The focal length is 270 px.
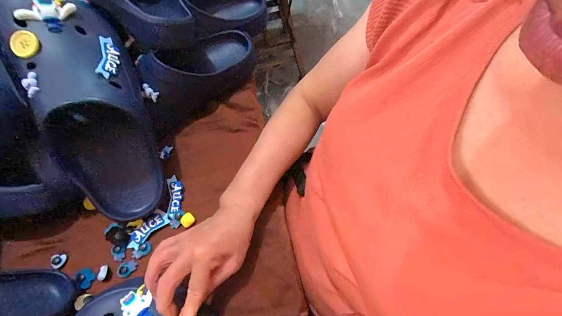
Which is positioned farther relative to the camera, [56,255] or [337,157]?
[56,255]

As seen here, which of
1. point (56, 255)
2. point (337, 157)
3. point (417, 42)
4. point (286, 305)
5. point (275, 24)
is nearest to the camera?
point (417, 42)

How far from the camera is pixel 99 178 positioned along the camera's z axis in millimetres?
369

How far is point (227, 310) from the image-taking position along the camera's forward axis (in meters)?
0.34

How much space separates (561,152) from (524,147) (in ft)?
0.05

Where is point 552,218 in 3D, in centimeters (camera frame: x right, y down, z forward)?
(15.0, 3.3, 14.9)

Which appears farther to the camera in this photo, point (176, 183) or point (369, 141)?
point (176, 183)

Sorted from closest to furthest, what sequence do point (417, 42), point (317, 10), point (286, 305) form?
point (417, 42)
point (286, 305)
point (317, 10)

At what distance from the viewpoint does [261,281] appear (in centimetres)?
35.3

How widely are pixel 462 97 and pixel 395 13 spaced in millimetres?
100

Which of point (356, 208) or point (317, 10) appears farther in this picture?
point (317, 10)

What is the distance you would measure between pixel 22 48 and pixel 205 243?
0.30 m

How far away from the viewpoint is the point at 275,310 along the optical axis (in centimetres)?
33.8

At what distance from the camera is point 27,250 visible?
0.39m

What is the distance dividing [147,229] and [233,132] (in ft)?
0.63

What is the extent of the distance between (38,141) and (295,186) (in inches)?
13.21

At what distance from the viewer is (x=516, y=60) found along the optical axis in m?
0.16

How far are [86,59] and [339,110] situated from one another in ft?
1.03

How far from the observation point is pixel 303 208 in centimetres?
36.7

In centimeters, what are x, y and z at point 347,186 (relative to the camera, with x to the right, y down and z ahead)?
(6.4, 2.8, 26.1)

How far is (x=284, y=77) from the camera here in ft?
4.20

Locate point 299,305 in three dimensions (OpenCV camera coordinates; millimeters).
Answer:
(24, 185, 338)

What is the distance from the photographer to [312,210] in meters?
0.33
